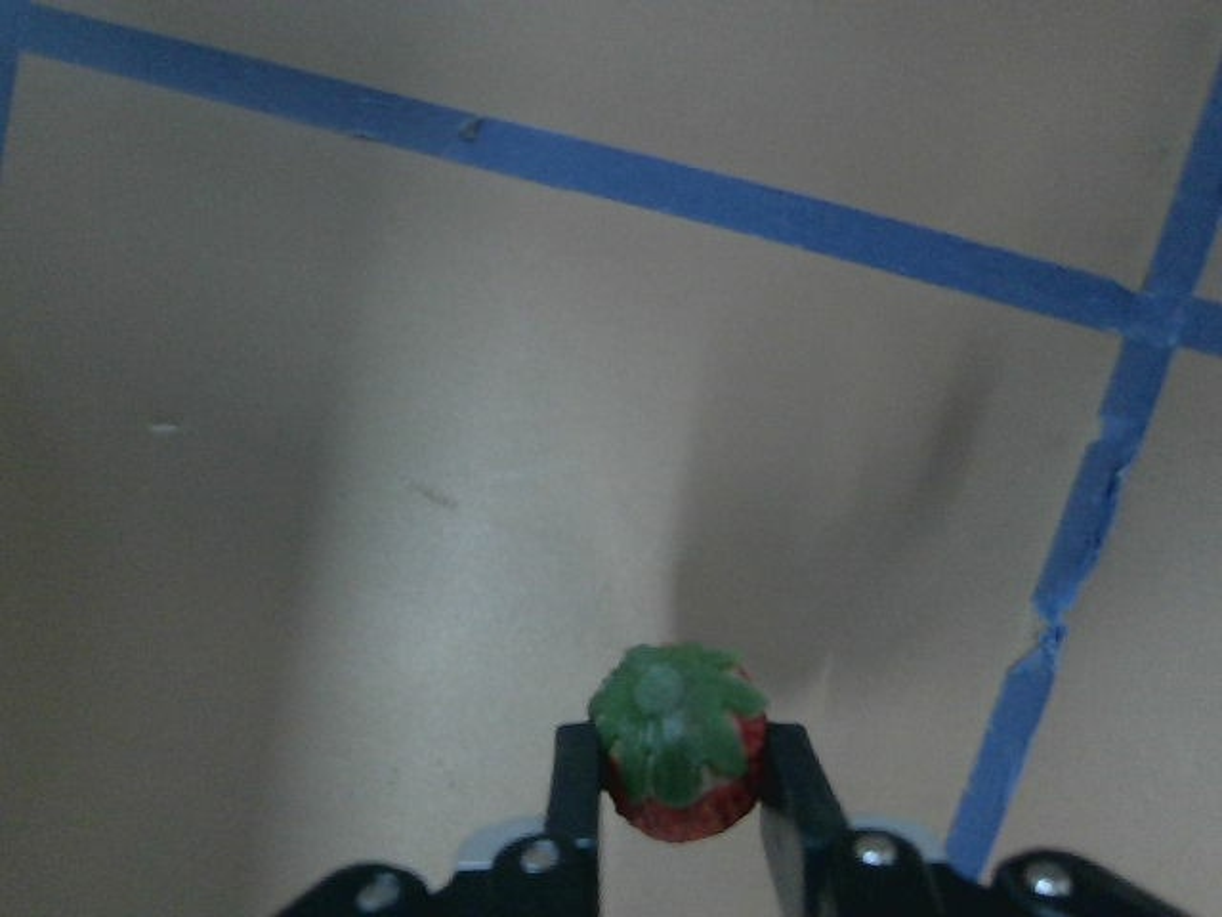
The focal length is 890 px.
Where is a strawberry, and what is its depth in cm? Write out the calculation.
Pixel: (676, 715)
Endpoints: (673, 644), (684, 839)
Span in pixels = √((684 − 673)² + (839 − 644)²) = 195 px
True span ≈ 3.2 cm
Distance from the camera = focal length × true span / span in pixels = 890 × 3.2 / 195 = 14.6 cm
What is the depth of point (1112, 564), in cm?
17.9
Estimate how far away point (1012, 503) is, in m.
0.178
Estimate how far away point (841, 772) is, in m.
0.188
